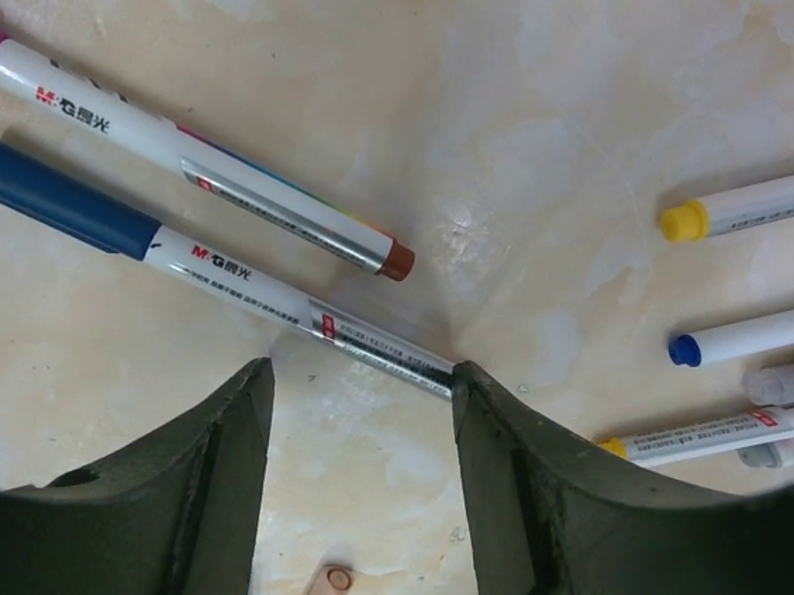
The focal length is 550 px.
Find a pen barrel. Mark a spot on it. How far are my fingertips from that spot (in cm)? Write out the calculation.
Where the fingertips would meet: pixel (364, 375), depth ≈ 14.9 cm
Pen barrel: pixel (17, 180), depth ≈ 11.9 cm
Ahead = object depth − fingertip depth = 11.9 − 14.9 = -3.0 cm
Right of the fingertips ≈ -7.6 cm
Down from the fingertips ≈ -4.6 cm
Straight-line distance = √(ahead² + right² + down²) = √((-3.0)² + (-7.6)² + (-4.6)²) = 9.4 cm
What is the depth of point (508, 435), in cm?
9.2
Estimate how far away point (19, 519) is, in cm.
4.4
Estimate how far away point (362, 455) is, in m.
0.173
